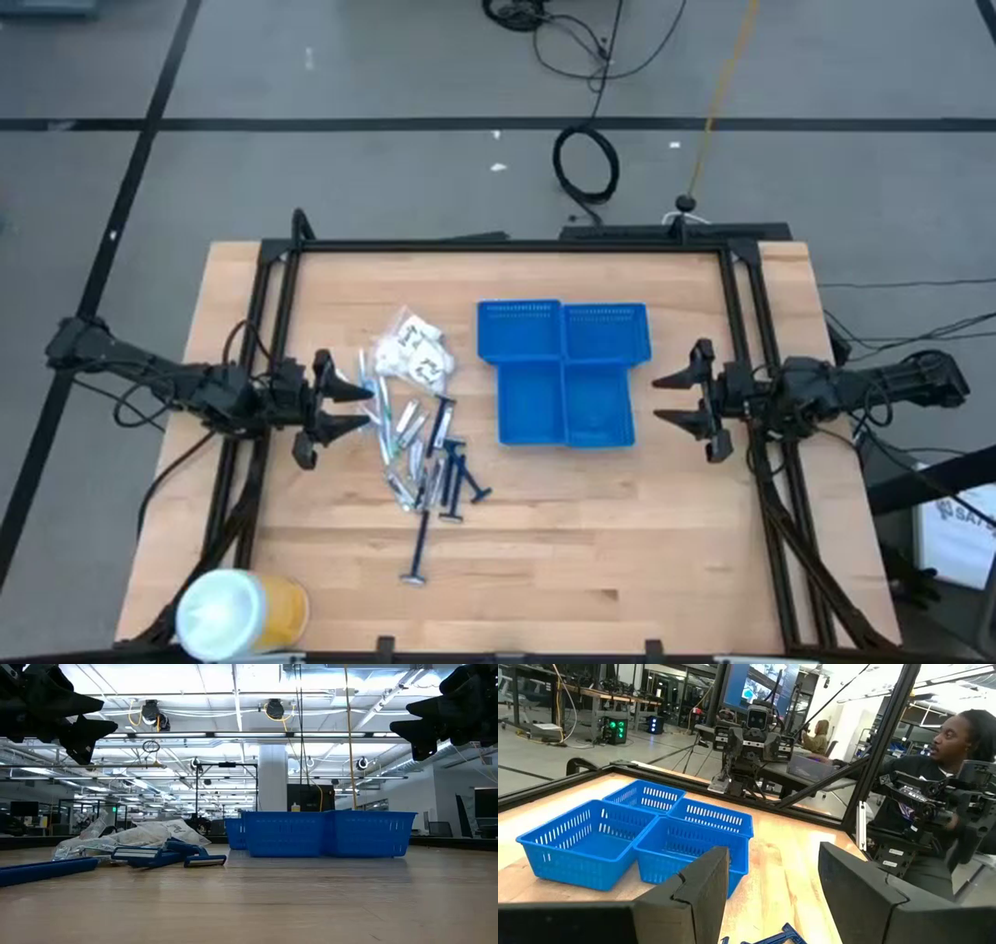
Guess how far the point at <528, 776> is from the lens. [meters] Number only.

2.46

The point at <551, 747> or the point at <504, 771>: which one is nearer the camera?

point at <504, 771>

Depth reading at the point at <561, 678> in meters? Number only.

3.67

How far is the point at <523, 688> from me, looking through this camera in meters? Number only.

3.71

